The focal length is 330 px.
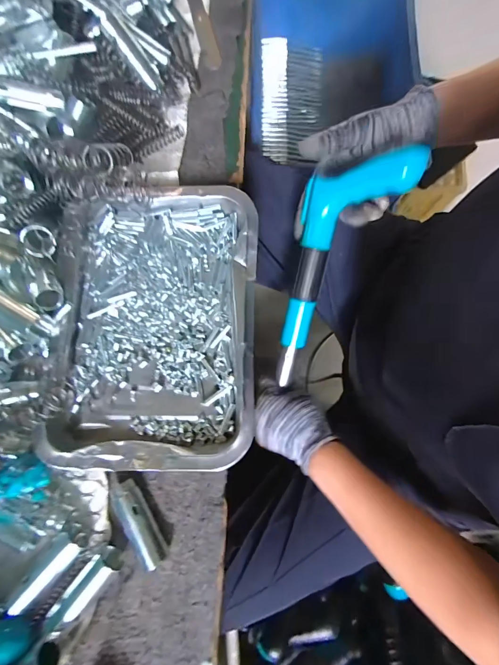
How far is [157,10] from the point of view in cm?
37.8

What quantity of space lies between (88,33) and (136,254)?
25.2 cm

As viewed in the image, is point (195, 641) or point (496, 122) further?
point (496, 122)

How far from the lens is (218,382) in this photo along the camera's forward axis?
303mm

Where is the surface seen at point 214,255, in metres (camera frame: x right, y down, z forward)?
(-0.034, -0.077, 0.330)

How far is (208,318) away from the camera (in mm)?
318

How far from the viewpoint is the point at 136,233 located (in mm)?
332

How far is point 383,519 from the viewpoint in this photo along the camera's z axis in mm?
314

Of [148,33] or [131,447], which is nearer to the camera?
[131,447]

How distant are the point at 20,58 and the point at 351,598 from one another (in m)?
0.79

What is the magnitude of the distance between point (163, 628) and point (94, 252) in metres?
0.34

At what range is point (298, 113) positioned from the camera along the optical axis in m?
0.73

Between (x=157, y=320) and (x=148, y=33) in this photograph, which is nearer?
(x=157, y=320)

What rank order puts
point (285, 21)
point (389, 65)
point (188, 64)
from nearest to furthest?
point (188, 64)
point (285, 21)
point (389, 65)

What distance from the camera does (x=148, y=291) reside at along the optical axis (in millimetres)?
324

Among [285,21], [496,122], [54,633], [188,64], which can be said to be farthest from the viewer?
[285,21]

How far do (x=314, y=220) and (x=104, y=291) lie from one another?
23.0 centimetres

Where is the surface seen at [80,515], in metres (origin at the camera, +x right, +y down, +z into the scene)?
(-0.146, 0.158, 0.288)

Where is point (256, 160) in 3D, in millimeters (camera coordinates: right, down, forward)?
(9, -232, 448)

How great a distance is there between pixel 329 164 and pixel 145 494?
0.37m

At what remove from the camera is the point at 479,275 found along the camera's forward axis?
226mm

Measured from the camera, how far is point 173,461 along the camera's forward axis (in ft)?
0.87

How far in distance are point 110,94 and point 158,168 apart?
8.9 cm
